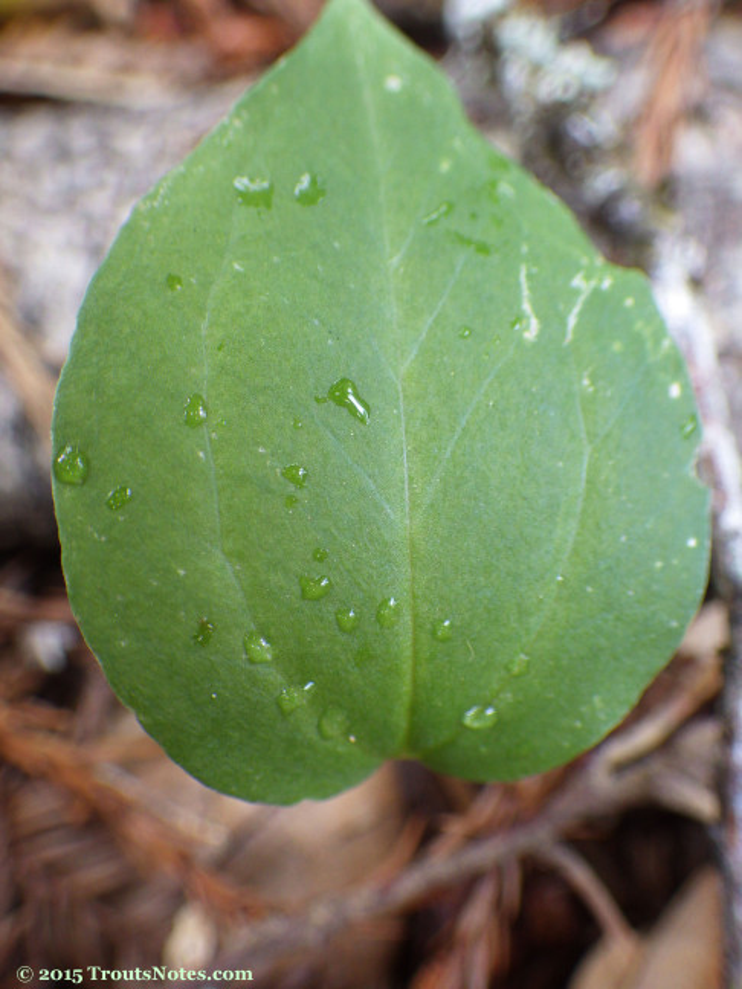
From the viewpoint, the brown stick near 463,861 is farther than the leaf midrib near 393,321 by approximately 2 centimeters.
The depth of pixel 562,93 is 8 centimeters.
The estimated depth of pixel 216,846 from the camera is 8 centimeters.
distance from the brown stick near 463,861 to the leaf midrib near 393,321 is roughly 4 centimeters
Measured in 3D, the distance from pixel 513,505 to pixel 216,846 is 4 centimeters.
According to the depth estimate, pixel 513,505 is 5 centimeters from the camera.
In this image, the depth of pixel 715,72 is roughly 8 centimeters.
